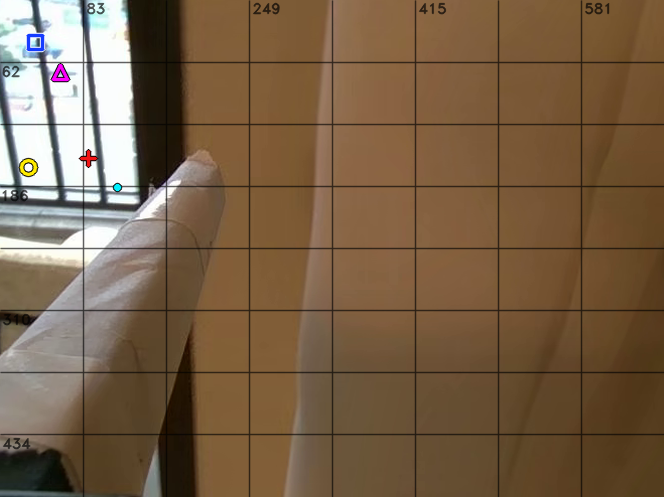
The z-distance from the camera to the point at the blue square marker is 6.1 ft.
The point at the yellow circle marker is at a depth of 6.8 ft.
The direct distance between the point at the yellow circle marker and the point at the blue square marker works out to 1.3 ft.
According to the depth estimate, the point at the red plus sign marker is 6.8 ft from the camera.
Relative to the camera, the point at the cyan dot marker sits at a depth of 6.9 ft.
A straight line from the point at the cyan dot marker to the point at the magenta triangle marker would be 1.2 ft long.
